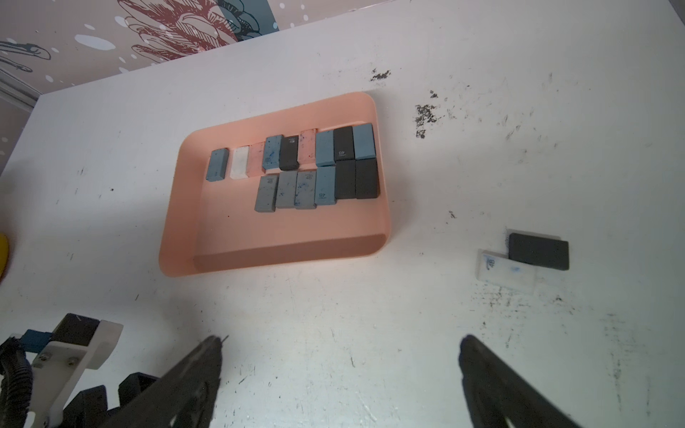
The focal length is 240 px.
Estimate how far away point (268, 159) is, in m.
0.325
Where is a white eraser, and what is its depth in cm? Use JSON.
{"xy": [503, 272], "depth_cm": 22.4}
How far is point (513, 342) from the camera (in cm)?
21.4
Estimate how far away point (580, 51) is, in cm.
28.3
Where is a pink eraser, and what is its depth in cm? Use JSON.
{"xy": [255, 171], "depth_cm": 32.6}
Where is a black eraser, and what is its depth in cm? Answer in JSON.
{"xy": [533, 250], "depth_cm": 22.4}
